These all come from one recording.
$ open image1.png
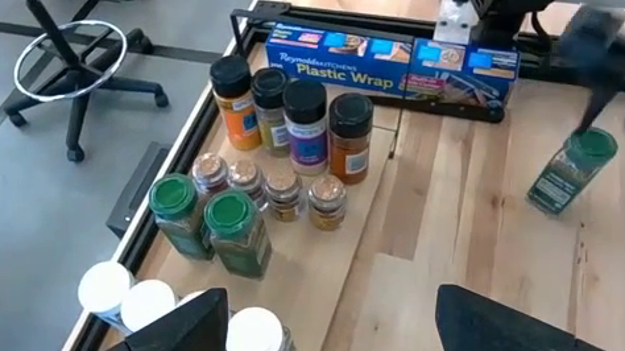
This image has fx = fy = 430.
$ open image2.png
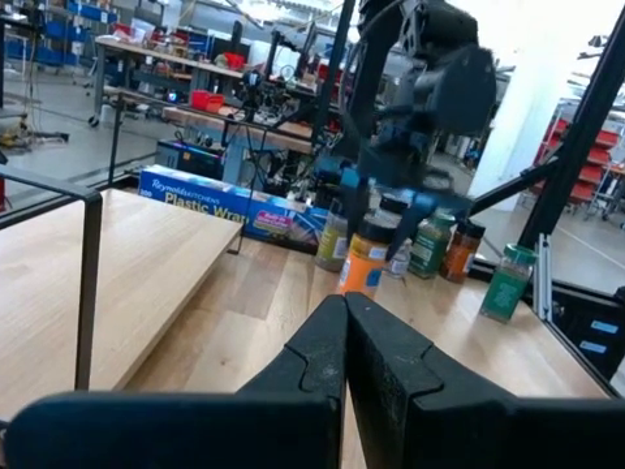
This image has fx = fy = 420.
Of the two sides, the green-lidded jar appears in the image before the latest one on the left.
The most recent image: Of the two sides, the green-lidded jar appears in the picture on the right.
